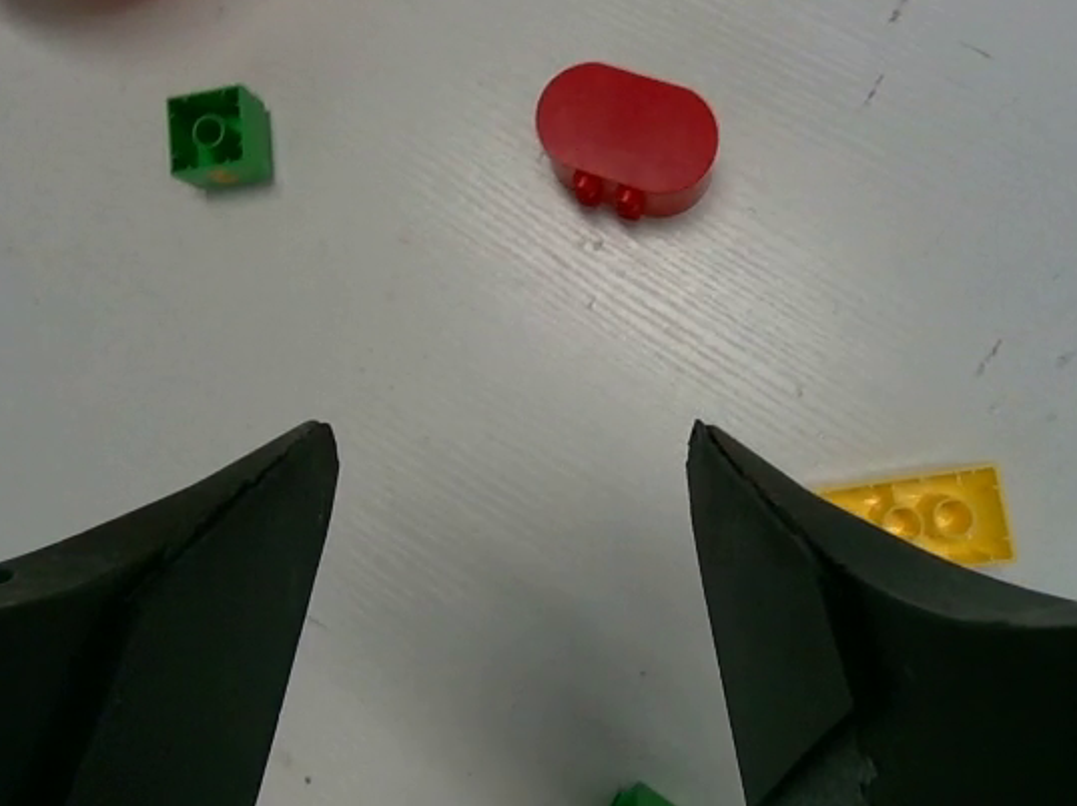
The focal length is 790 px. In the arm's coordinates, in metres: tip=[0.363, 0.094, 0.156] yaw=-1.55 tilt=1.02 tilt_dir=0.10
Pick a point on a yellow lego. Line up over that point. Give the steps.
Yellow lego: pixel (951, 514)
Going straight down, the gripper lands at: (578, 450)
Error right in the picture: about 0.123 m
Error up in the picture: about -0.020 m
Picture right, in the arm's axes = (cos(yaw), sin(yaw)) = (cos(-1.55), sin(-1.55)) = (0.021, -1.000)
Picture up, in the arm's axes = (-sin(yaw), cos(yaw)) = (1.000, 0.021)
Move = error right * picture right + error up * picture up = 0.123 * (0.021, -1.000) + (-0.020) * (1.000, 0.021) = (-0.017, -0.123) m
Target = tip + move = (0.363, 0.094) + (-0.017, -0.123) = (0.346, -0.029) m
Distance to move = sqrt((-0.017)^2 + (-0.123)^2) = 0.124 m
Lined up already (within 0.02 m)? 0.124 >= 0.02, so no
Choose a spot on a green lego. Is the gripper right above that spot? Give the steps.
Green lego: pixel (219, 127)
Going straight down, the gripper lands at: (578, 450)
Error right in the picture: about -0.139 m
Error up in the picture: about 0.124 m
Picture right, in the arm's axes = (cos(yaw), sin(yaw)) = (cos(-1.55), sin(-1.55)) = (0.021, -1.000)
Picture up, in the arm's axes = (-sin(yaw), cos(yaw)) = (1.000, 0.021)
Move = error right * picture right + error up * picture up = -0.139 * (0.021, -1.000) + 0.124 * (1.000, 0.021) = (0.121, 0.142) m
Target = tip + move = (0.363, 0.094) + (0.121, 0.142) = (0.484, 0.236) m
Distance to move = sqrt(0.121^2 + 0.142^2) = 0.187 m
Lined up (within 0.02 m)? 0.187 >= 0.02, so no
